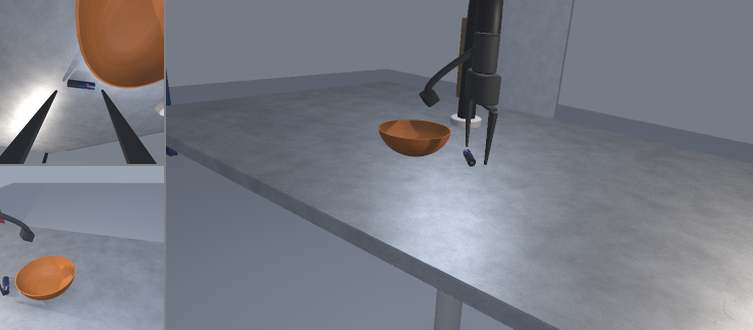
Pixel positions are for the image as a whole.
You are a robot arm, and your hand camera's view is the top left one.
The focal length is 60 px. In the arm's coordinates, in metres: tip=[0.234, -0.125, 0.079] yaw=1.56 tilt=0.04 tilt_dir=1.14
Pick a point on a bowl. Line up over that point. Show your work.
Bowl: at (122, 40)
Spot straight below the gripper: (79, 86)
Gap right in the image ≈ 0.079 m
Gap up in the image ≈ 0.101 m
Image right, in the arm's axes = (cos(yaw), sin(yaw)) = (cos(1.56), sin(1.56)) = (0.011, 1.000)
Image up, in the arm's axes = (-sin(yaw), cos(yaw)) = (-1.000, 0.011)
Move = gap right × image right + gap up × image up = 0.079 × (0.011, 1.000) + 0.101 × (-1.000, 0.011) = (-0.100, 0.080) m
Goal = tip + move = (0.234, -0.125) + (-0.100, 0.080) = (0.134, -0.045) m
Length of the move = √((-0.100)² + 0.080²) = 0.128 m
Lined up before moving (within 0.02 m)? 0.128 ≥ 0.02, so no
